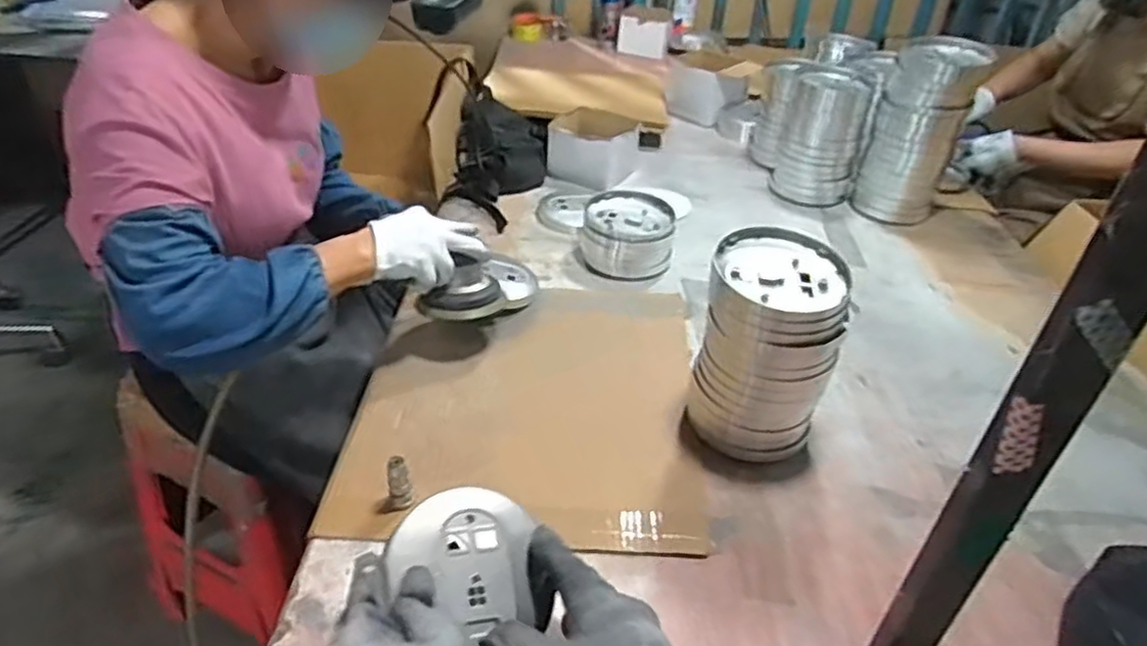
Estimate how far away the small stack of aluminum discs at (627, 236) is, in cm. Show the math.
Edges: (577, 234), (675, 234)
Actual size ≈ 15.0 cm
Size in pixels = 675 − 577 = 98 px
Focal length ≈ 730 px
Distance from the camera = focal length × actual size ÷ size in pixels = 730 × 15.0 ÷ 98 = 111.7 cm
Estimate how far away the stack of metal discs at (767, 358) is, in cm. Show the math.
Edges: (789, 228), (748, 461)
Actual size ≈ 25.6 cm
Size in pixels = √((789 − 748)² + (461 − 228)²) = 237 px
Distance from the camera = focal length × actual size ÷ size in pixels = 730 × 25.6 ÷ 237 = 78.9 cm
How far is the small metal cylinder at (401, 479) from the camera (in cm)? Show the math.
Edges: (397, 455), (402, 510)
Actual size ≈ 5.4 cm
Size in pixels = √((402 − 397)² + (510 − 455)²) = 55 px
Distance from the camera = focal length × actual size ÷ size in pixels = 730 × 5.4 ÷ 55 = 71.7 cm
